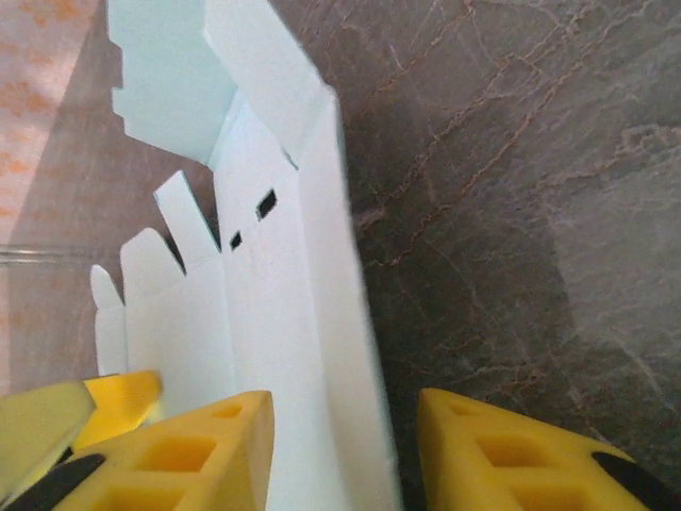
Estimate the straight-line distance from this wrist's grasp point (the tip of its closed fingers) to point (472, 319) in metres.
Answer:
0.040

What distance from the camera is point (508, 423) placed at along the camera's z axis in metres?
0.074

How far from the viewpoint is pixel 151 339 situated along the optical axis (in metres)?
0.258

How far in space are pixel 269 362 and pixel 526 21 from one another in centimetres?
13.6

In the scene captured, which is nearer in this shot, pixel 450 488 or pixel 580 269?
pixel 450 488

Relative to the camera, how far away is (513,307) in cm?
10.1

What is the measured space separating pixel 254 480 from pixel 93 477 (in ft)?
0.098

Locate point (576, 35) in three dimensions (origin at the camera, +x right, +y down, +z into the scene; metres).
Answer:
(0.052, -0.049, 0.093)

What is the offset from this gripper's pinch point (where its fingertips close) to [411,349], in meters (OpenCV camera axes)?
(0.019, -0.007, 0.028)

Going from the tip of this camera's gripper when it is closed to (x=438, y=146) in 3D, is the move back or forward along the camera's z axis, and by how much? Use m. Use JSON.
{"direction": "forward", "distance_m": 0.024}

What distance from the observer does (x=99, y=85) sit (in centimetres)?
36.4

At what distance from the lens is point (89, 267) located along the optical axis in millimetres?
364

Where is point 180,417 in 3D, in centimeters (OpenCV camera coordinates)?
(-3.0, 3.0, 7.6)

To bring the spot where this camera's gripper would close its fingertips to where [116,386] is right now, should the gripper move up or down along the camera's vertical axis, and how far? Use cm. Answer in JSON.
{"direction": "down", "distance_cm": 4.2}

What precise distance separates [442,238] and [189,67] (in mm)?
111

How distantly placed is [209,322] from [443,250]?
0.135 metres

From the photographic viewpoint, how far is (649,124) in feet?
0.272

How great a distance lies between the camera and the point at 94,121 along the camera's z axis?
37.1 cm

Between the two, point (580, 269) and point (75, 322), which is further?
point (75, 322)

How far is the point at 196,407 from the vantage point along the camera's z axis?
213 mm

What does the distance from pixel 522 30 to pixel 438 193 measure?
0.045 meters

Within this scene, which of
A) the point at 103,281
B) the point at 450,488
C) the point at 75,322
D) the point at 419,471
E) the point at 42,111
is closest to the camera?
the point at 450,488

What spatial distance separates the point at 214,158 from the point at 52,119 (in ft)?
1.421

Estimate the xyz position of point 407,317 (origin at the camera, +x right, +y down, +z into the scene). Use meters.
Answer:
(0.018, 0.019, 0.123)

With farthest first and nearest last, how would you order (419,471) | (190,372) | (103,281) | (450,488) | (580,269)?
(103,281)
(190,372)
(419,471)
(580,269)
(450,488)

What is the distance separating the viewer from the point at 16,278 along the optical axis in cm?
67.4

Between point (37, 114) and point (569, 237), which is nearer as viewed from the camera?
point (569, 237)
